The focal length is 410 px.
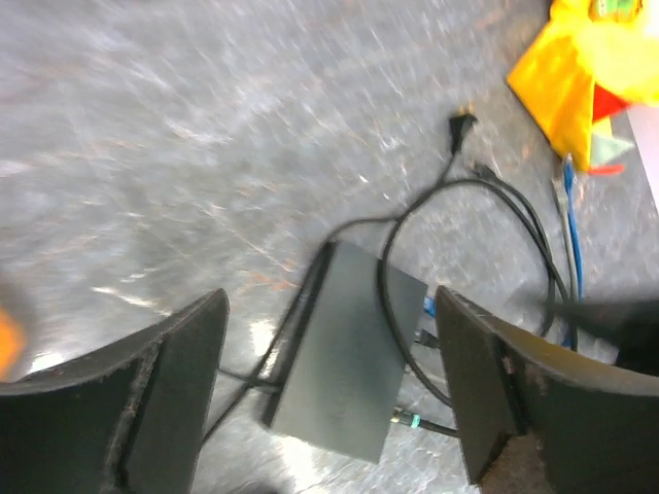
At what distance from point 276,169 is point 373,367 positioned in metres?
0.186

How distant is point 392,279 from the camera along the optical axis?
0.355 m

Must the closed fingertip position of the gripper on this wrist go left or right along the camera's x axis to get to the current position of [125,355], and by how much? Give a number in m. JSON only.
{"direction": "left", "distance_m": 0.043}

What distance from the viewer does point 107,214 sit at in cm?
28.5

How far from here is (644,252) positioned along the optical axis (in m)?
0.587

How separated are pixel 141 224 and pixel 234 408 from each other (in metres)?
0.152

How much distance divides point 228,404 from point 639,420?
0.294m

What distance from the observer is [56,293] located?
26.5 centimetres

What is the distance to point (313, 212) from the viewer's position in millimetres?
357

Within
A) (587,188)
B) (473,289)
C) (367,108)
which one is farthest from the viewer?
(587,188)

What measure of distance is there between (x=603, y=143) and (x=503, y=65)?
0.154 meters

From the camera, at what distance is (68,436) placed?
0.061 m

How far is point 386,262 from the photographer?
355 mm

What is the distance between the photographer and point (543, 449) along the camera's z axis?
7.3 cm

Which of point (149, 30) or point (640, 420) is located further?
point (149, 30)

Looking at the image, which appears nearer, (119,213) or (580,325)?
(580,325)

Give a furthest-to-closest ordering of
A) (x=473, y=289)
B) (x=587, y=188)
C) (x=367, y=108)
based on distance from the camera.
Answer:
(x=587, y=188) > (x=473, y=289) > (x=367, y=108)

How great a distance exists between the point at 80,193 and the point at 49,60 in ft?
0.323

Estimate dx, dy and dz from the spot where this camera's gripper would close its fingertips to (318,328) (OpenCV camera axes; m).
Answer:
(-0.011, 0.044, 0.168)

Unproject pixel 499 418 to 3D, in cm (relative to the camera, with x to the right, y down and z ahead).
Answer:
(3.7, 3.9, 9.1)

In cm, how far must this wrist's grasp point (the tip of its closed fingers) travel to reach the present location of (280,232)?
19.9

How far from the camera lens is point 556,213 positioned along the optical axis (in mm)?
509

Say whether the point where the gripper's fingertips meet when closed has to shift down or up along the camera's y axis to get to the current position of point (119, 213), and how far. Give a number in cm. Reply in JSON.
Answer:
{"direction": "up", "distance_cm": 4.4}

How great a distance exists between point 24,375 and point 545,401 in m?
0.299

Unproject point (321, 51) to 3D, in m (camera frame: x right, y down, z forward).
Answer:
(-0.013, -0.189, 0.386)

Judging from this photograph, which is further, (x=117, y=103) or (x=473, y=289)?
(x=473, y=289)

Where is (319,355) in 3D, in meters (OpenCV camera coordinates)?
(-0.012, 0.083, 0.314)
